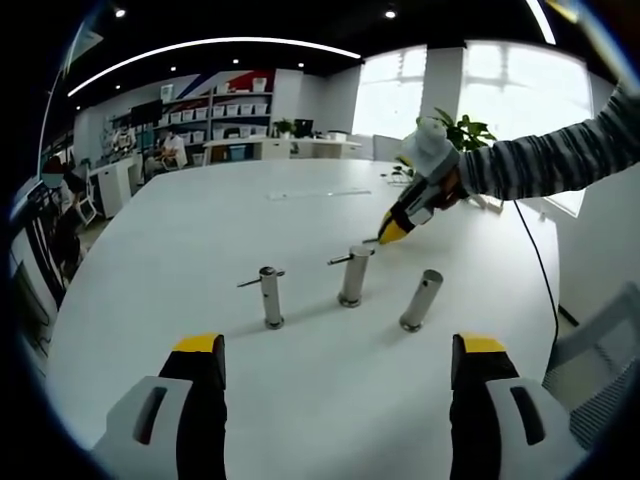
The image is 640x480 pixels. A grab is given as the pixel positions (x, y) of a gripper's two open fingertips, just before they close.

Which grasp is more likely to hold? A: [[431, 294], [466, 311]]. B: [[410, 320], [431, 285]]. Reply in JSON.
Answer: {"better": "B", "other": "finger_hits_object"}

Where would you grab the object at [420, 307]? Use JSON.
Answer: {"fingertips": [[403, 291], [440, 310]]}

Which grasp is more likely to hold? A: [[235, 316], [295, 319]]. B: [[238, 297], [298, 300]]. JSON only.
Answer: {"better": "B", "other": "slips"}

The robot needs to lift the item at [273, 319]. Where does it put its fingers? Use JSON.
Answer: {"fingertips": [[240, 310], [295, 289]]}

